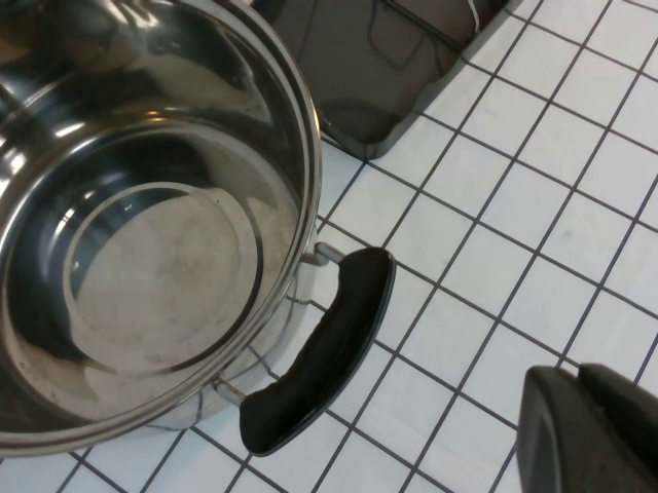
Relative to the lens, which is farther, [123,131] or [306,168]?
[123,131]

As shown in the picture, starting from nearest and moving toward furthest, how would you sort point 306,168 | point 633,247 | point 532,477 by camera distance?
1. point 532,477
2. point 306,168
3. point 633,247

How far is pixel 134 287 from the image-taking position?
0.409 m

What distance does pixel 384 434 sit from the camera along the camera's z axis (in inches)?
14.39

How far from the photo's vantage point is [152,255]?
0.416 m

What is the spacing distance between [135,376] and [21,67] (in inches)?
7.70

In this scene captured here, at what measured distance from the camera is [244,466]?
0.370m

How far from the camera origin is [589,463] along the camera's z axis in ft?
0.257

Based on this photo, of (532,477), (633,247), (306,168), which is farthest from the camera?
(633,247)

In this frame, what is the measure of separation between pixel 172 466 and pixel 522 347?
0.727 ft

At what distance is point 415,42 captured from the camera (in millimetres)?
456

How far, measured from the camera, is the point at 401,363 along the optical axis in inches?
14.89

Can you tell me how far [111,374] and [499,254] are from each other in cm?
25.2

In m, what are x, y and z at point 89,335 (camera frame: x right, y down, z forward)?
(-0.149, 0.051, 0.396)

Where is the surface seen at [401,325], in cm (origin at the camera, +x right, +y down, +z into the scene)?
(4.7, 4.4, 38.6)

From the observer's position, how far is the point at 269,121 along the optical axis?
0.373m

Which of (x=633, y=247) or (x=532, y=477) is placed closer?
(x=532, y=477)

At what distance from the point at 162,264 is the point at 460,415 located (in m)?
0.212

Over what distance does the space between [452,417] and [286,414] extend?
0.169 m

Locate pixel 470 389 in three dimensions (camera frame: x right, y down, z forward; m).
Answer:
(0.086, 0.080, 0.368)

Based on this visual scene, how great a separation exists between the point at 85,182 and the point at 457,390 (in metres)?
0.280

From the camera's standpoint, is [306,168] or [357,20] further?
[357,20]

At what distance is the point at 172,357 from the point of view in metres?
0.388
